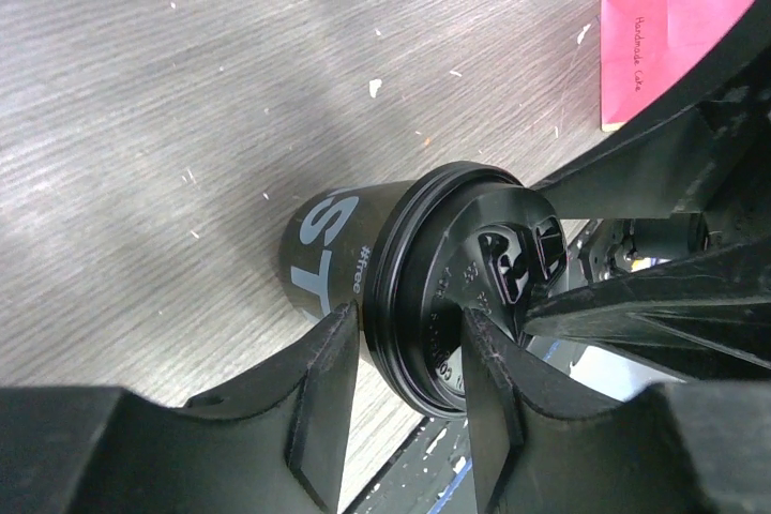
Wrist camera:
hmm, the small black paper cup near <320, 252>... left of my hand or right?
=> Left
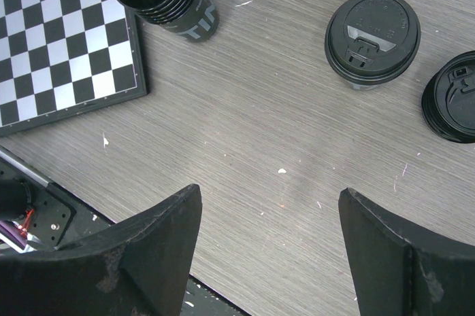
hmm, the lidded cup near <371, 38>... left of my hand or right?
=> Right
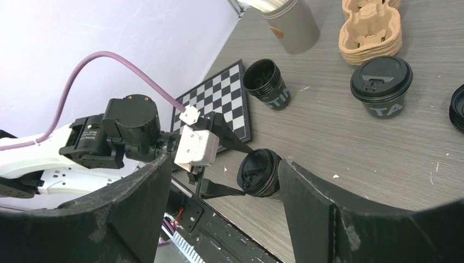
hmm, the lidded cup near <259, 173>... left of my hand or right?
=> Right
